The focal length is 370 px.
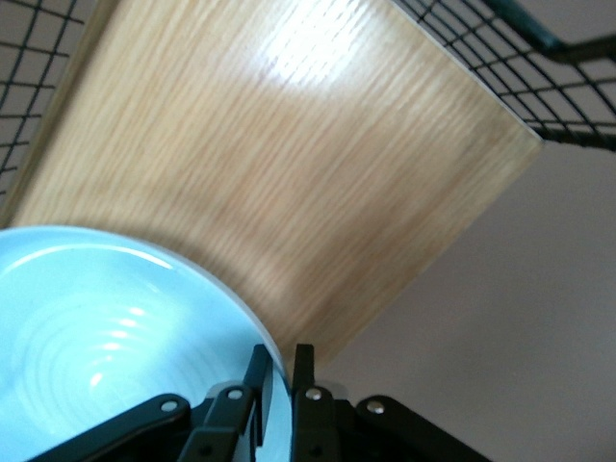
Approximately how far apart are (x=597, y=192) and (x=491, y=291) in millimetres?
109

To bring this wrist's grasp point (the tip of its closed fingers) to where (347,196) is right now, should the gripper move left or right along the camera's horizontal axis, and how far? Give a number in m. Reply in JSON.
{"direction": "right", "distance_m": 0.025}

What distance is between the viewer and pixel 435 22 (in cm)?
14.2

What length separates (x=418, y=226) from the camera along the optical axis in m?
0.145

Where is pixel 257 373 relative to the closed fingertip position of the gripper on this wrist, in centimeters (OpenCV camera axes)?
(-0.8, -0.9, -3.1)

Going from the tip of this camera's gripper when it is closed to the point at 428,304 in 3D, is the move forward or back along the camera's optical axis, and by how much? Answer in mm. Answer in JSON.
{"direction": "forward", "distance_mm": 162}

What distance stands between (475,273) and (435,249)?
190 mm

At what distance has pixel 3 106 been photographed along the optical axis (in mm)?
128

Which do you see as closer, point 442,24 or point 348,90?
point 348,90

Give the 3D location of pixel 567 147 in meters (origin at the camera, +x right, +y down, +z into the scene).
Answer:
(0.191, -0.063, 0.274)

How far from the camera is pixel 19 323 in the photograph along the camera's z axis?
15.4cm

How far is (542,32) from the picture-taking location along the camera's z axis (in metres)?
0.087

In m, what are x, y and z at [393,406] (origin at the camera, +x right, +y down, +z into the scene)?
(0.024, 0.052, 0.110)

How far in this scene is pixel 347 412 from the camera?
0.380ft

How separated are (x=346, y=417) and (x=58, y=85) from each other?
0.156 metres

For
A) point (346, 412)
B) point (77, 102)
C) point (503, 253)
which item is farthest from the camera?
point (503, 253)

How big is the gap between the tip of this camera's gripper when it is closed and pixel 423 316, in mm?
200

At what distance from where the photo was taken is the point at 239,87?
0.441ft

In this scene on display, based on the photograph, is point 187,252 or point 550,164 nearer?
point 187,252

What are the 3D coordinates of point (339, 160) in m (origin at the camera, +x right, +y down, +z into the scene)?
(0.011, -0.027, 0.140)

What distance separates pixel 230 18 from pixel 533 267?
296 mm

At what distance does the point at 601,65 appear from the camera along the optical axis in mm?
253

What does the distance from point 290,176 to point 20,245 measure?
10.6 centimetres

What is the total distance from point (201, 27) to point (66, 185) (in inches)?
3.23

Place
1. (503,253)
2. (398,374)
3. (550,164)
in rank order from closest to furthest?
(550,164) → (503,253) → (398,374)

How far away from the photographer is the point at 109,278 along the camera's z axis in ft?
0.477
